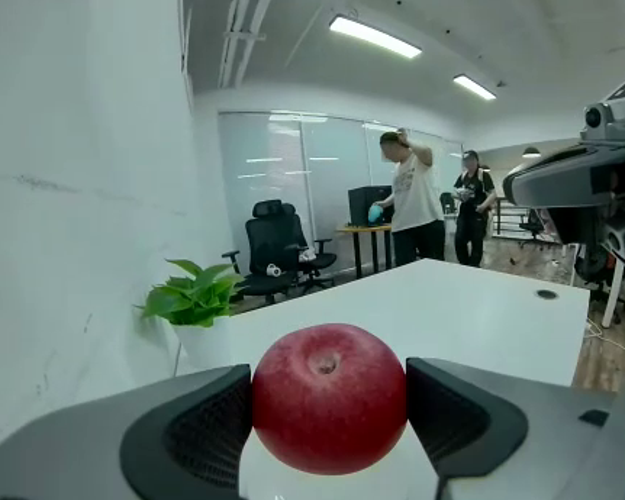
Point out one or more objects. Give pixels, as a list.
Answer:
- apple [329,399]

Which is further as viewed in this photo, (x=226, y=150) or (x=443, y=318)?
(x=226, y=150)

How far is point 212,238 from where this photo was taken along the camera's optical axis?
98.53 inches

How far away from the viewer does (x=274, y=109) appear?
260.0 centimetres

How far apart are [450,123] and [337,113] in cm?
304.8

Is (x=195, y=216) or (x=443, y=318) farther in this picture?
(x=195, y=216)

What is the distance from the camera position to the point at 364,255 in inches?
131.84

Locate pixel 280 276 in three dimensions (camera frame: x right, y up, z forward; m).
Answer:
(-0.299, -0.243, 2.020)

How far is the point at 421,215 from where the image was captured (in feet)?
4.816

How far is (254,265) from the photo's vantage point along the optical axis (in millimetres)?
2224

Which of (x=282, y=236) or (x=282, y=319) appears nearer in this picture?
(x=282, y=319)

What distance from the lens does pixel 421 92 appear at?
11.583 feet

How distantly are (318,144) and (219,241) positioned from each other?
6.112 feet

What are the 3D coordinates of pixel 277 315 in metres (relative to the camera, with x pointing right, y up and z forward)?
(-0.094, -0.174, 0.563)

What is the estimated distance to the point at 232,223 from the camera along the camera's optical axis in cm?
260.3

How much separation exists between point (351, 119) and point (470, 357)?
140.29 inches

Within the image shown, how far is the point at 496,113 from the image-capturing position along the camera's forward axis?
351.8 cm

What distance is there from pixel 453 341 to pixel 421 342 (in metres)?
0.061
